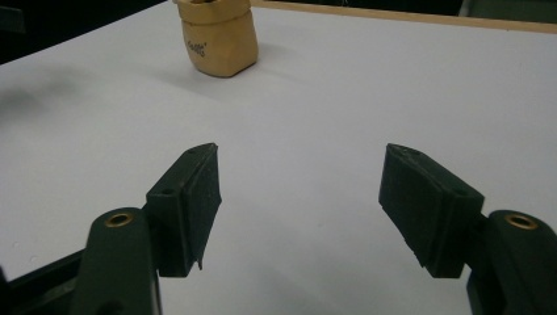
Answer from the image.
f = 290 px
### Give an estimate of the distance between the surface at (368, 171) and the surface at (448, 197).
0.120 m.

### So how far away from us is the surface at (448, 197) in this picture?
0.069 m.

### Along the viewing direction, how far away is the surface at (507, 16)?
1.300 m.

### What's the 3D distance the surface at (507, 16) to the surface at (448, 34)?
1.397 m.

### For this photo, is the surface at (342, 180) or the surface at (192, 208) closer to the camera?
The surface at (192, 208).

### what depth is the surface at (448, 34) at
0.322 m.

